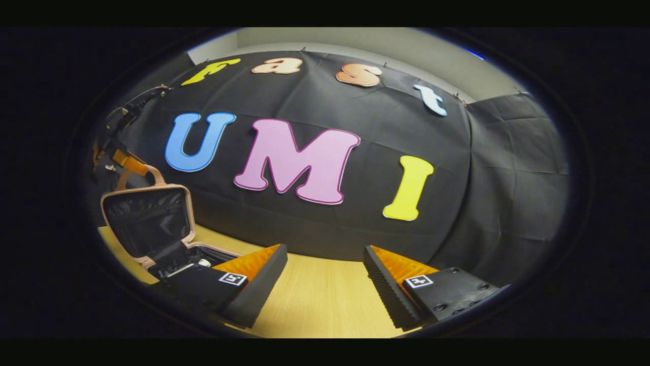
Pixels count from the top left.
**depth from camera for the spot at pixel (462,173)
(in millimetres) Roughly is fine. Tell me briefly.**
Approximately 589 mm.

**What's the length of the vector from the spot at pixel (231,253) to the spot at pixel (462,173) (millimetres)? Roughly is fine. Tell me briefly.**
Roughly 1048 mm in a straight line.

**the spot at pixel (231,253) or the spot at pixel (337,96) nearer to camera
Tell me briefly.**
The spot at pixel (231,253), it seems.

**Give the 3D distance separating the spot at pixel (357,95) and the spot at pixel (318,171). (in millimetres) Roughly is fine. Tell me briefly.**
Around 361 mm, point to point.

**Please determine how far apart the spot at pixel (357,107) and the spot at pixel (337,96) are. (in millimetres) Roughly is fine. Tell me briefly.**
Estimated: 86 mm.

